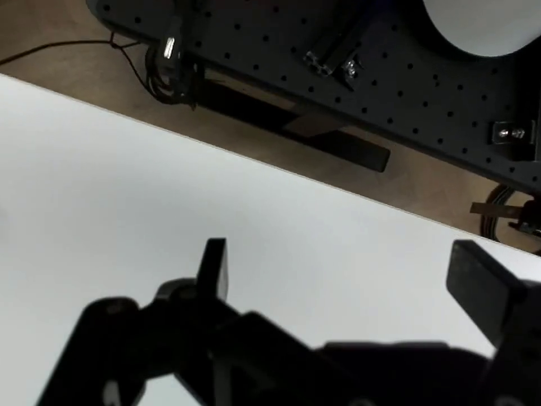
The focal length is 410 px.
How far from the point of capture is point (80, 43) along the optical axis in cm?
116.4

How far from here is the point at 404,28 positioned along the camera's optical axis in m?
0.430

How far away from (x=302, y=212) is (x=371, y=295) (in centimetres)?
13.6

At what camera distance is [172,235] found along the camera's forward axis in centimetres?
46.6

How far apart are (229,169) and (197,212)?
61 mm

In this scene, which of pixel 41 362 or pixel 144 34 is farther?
pixel 41 362

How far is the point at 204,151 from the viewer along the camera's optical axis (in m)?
0.462

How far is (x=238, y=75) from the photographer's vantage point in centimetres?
42.0

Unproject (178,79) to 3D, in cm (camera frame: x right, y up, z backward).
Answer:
(-9.0, 12.1, -40.4)

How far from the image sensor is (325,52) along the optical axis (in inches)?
15.96

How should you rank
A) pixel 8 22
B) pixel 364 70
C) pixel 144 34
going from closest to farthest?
pixel 144 34 < pixel 364 70 < pixel 8 22

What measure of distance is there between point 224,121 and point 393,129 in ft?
2.828

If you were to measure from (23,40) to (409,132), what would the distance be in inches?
45.25

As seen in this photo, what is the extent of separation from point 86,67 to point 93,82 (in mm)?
45

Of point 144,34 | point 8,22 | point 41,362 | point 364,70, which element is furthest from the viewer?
point 8,22

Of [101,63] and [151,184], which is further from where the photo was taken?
[101,63]

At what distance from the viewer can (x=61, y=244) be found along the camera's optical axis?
1.481 feet

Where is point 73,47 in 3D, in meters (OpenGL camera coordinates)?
(-0.558, 0.440, -1.164)

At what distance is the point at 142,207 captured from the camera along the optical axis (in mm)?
459

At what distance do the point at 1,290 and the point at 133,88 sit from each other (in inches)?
34.20

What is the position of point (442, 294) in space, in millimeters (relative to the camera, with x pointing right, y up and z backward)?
(214, -114, -519)

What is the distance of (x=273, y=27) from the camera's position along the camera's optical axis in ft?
1.351

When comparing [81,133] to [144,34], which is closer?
[144,34]
